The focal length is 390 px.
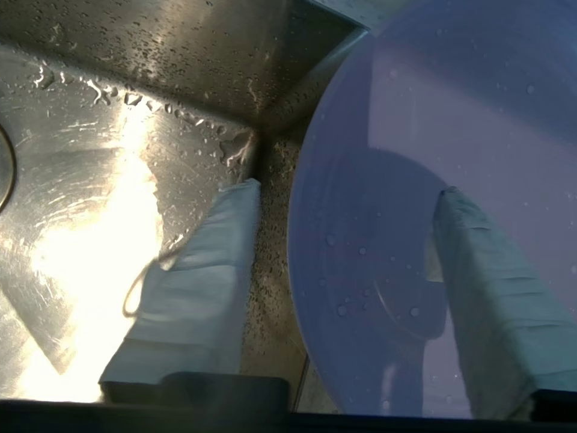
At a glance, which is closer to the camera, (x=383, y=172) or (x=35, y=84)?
(x=383, y=172)

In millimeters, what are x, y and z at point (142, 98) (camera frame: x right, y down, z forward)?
(-123, -100, 335)

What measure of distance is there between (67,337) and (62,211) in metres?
0.10

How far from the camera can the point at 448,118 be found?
6.53 inches

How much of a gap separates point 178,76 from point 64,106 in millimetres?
102

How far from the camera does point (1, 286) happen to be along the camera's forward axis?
299 millimetres

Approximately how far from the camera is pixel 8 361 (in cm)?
29.8

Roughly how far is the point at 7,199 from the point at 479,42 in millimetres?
336

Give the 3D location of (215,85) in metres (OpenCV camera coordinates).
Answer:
(-0.055, -0.099, 0.295)

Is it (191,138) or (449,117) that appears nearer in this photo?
(449,117)

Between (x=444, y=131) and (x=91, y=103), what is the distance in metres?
0.28

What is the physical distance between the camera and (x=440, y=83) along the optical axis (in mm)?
162

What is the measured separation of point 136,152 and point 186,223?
2.84 inches

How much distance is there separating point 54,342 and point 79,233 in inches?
3.39

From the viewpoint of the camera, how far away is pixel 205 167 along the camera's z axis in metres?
0.34

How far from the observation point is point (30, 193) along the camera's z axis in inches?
12.24

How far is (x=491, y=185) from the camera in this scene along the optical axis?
17.3 centimetres

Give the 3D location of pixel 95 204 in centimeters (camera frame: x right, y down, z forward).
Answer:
(-15.6, -0.9, 32.2)

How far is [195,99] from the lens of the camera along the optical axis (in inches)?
12.83

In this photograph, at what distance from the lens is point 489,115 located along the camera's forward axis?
0.565 ft

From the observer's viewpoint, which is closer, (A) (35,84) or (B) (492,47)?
(B) (492,47)
